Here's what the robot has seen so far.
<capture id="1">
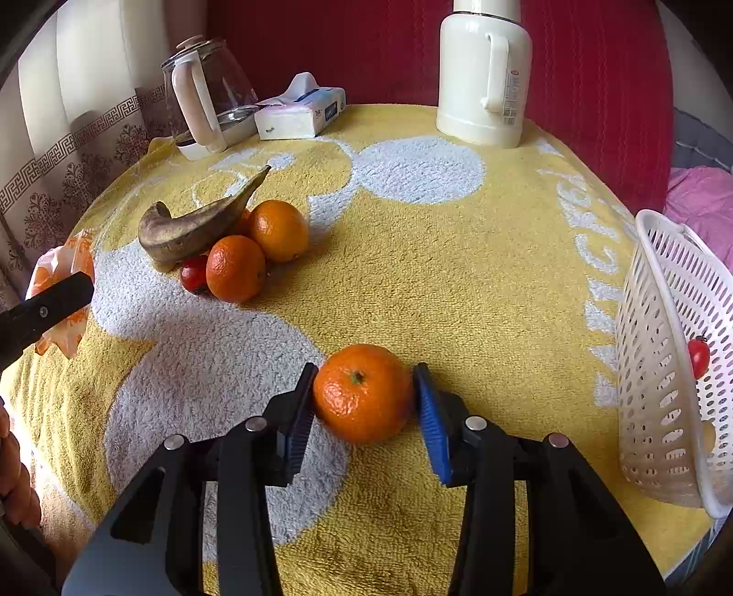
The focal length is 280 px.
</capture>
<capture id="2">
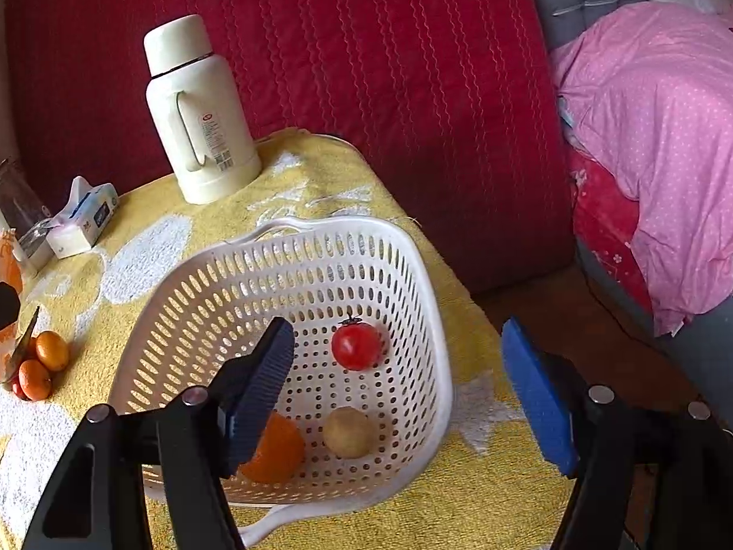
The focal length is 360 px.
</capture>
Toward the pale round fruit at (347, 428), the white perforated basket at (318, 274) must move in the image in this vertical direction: down.
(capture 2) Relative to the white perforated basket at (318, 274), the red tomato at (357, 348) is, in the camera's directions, 0.03 m right, 0.04 m down and 0.03 m back.
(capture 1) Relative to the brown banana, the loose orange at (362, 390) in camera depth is closer.
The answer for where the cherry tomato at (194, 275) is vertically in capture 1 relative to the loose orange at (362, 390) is up.
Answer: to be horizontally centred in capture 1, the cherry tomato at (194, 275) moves right.
